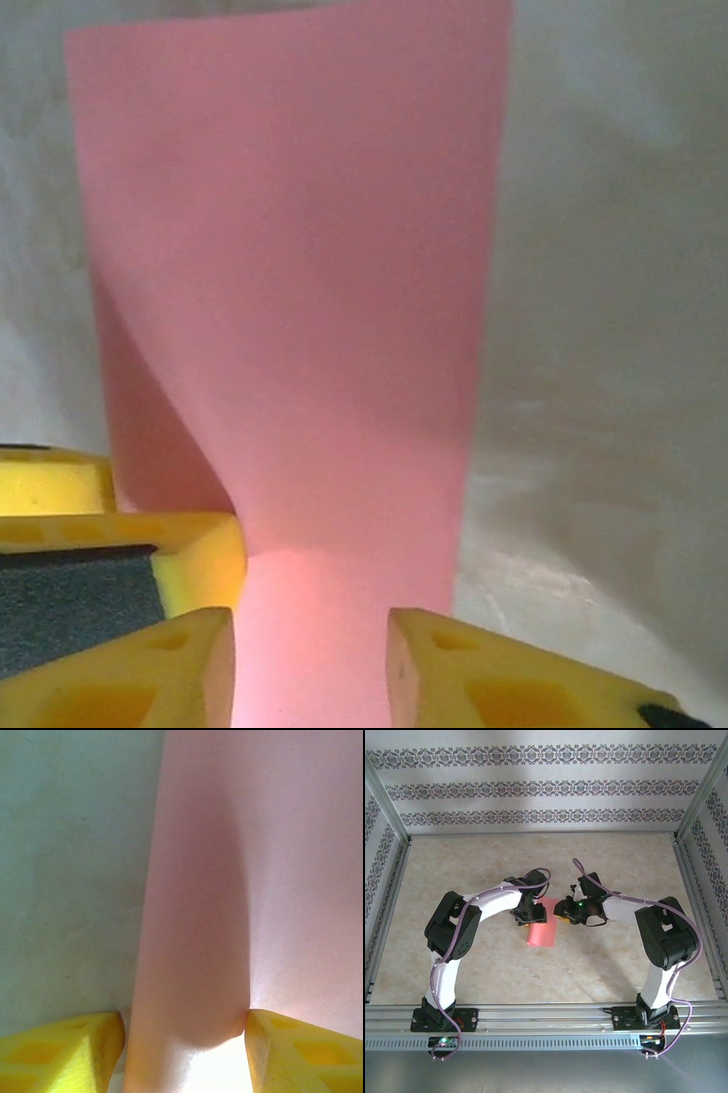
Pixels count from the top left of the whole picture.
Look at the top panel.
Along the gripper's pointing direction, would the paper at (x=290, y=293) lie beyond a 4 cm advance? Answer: yes
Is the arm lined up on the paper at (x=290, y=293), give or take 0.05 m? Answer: yes
